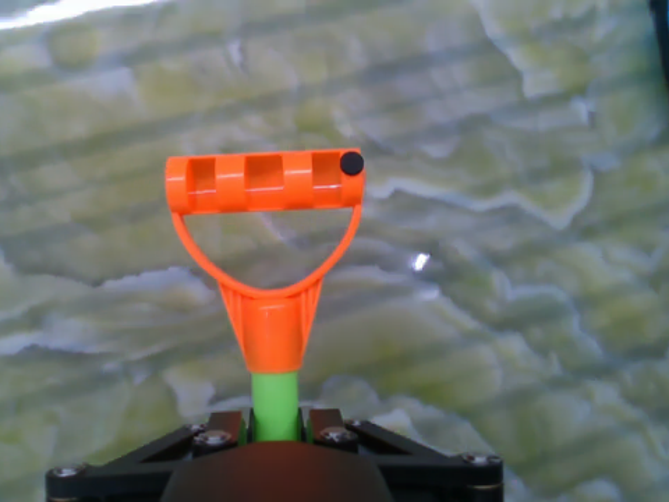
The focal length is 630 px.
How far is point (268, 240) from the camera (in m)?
0.348
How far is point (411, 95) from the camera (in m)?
0.362
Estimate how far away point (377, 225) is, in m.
0.359
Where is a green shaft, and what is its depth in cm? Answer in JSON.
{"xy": [275, 385], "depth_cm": 15.0}
